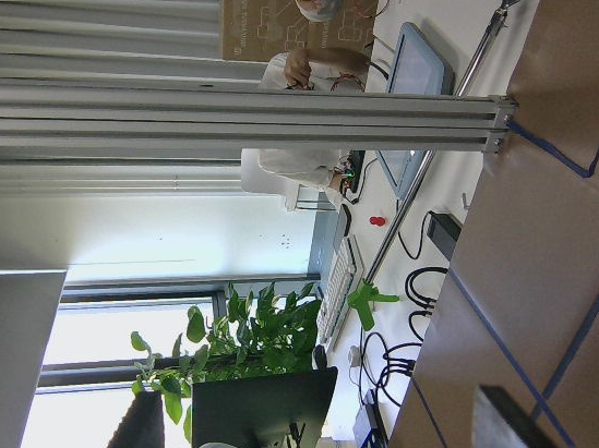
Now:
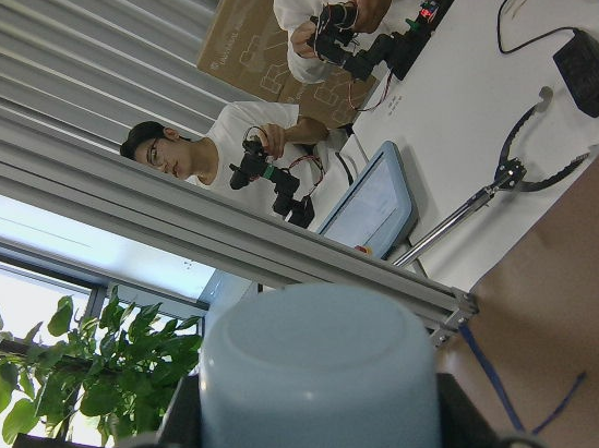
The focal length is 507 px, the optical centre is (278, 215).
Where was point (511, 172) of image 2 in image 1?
out of view
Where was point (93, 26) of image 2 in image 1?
[122, 64]
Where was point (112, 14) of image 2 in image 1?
[133, 46]
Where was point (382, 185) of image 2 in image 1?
[412, 60]
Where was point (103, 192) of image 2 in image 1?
[174, 115]
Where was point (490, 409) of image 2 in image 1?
[554, 174]
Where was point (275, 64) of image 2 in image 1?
[291, 25]
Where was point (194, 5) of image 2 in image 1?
[199, 6]
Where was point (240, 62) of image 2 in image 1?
[259, 37]
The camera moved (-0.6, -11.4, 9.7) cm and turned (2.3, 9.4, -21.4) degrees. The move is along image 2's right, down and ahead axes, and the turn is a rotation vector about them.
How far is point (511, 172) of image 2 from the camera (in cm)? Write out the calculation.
In image 1: out of view, so can't triangulate
Depth by eye ≈ 65.3 cm
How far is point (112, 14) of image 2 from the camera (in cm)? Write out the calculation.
In image 1: (133, 46)
Lens distortion: small
With the camera's turn undone = (133, 46) rotated by (-2.3, -9.4, 21.4) degrees = (115, 2)
Disparity in y = 2 - 14 = -12 px
Pixels from centre = 2 - 215 = -213 px
Depth = (focal length · move down - pixels from centre · move ahead) / disparity = (507 · (-11.4) - (-213) · 9.7) / (-12) = (-5779.8 - (-2066.1)) / (-12) = -3713.7 / (-12) = 309.5 cm
